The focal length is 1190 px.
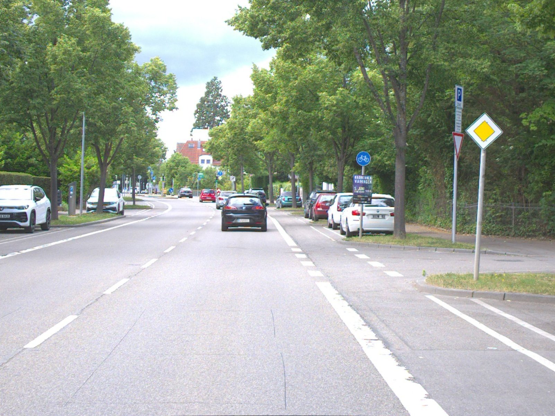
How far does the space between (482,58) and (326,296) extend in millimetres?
17113

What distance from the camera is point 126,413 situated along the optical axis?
8.18 metres

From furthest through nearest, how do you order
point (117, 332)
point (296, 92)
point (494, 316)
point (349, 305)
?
1. point (296, 92)
2. point (349, 305)
3. point (494, 316)
4. point (117, 332)

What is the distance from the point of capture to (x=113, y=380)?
9604mm

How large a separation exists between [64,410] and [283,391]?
5.69 ft

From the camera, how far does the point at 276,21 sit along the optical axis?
3238cm

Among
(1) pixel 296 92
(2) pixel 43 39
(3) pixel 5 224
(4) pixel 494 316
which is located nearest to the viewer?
(4) pixel 494 316

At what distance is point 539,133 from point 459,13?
4.59m

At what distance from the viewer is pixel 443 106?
36836 mm

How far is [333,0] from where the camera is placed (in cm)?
2984

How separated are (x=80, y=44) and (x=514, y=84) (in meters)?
16.7

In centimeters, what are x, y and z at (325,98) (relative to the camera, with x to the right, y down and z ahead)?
(217, -488, 5352)

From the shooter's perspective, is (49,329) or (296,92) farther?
(296,92)

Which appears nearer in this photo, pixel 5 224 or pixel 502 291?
pixel 502 291

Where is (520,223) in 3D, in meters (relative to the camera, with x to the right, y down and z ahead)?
(7.64, 0.48, 37.43)

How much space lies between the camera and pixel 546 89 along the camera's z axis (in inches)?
1418

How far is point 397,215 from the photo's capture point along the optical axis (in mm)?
38186

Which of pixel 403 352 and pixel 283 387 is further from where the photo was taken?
pixel 403 352

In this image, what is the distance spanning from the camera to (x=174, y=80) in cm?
6456

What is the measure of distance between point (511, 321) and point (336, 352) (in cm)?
365

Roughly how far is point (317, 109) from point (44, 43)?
498 inches

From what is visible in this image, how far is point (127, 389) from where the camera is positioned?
9.10 metres

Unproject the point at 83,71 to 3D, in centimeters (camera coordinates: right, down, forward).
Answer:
(-812, -567, 4950)
